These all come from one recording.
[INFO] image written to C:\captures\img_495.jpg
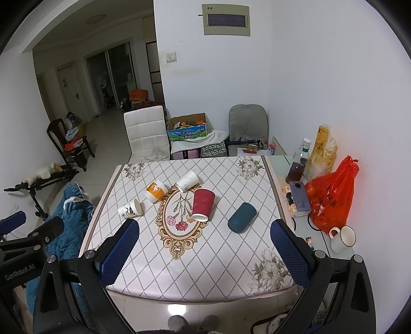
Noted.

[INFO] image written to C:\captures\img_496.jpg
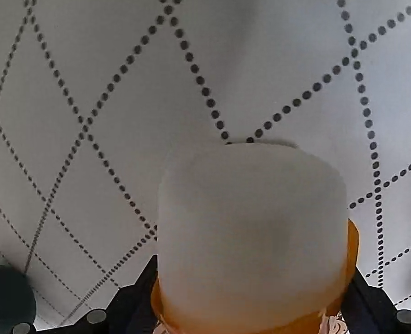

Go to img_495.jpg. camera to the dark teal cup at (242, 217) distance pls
534 millimeters
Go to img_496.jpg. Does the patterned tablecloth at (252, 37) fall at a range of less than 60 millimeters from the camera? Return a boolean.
False
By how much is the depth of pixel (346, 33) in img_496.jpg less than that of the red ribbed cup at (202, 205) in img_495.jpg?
493 millimeters
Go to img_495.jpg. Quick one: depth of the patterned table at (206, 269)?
459 millimeters
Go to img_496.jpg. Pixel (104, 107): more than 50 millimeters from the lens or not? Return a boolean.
True
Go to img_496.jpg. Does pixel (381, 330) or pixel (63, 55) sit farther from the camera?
Pixel (63, 55)
